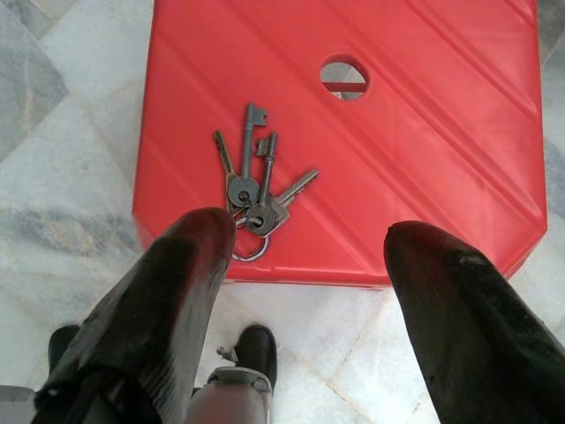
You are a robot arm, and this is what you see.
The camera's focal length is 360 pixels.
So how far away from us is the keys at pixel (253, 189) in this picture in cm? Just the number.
21.2
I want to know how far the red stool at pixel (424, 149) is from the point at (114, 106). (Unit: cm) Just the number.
61.3
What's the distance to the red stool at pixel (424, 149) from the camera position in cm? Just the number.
22.2
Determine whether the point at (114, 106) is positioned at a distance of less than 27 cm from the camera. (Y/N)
N
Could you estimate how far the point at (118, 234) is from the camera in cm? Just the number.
62.9
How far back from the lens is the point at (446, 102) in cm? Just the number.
22.7
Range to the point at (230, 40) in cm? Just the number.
22.9
